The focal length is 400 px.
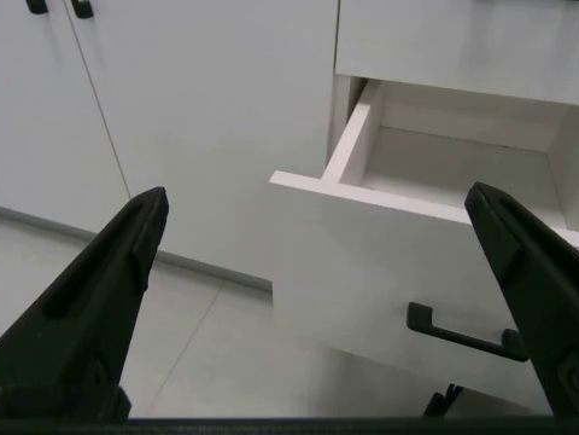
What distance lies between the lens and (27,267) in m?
0.945

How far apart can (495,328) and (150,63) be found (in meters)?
0.539

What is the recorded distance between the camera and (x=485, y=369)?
0.365 meters

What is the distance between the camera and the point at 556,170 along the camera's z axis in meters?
0.608

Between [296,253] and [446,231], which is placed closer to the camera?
[446,231]

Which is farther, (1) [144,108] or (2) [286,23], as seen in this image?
(1) [144,108]

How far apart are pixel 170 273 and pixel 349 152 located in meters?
0.631

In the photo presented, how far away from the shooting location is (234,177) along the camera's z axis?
0.640m

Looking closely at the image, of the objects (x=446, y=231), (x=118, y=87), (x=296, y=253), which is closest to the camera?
(x=446, y=231)

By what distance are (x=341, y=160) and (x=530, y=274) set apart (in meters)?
0.335

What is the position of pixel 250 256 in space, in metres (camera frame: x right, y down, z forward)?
(-0.075, 0.074, 0.745)

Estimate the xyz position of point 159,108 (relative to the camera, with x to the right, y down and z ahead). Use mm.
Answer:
(-200, -167, 606)

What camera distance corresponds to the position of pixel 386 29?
43.8 cm

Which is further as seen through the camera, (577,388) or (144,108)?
(144,108)

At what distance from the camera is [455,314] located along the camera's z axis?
1.066ft

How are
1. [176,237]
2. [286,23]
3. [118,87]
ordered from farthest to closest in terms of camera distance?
[176,237], [118,87], [286,23]

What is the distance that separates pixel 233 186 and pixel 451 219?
0.442 m

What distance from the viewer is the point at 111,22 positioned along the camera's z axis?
0.543 metres

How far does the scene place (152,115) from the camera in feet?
2.034

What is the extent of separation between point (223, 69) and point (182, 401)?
1.971 ft

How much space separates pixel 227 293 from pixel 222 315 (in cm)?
5.7

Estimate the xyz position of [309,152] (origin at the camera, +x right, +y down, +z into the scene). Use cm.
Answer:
(2.7, -9.2, 56.6)

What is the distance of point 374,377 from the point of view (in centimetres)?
76.7
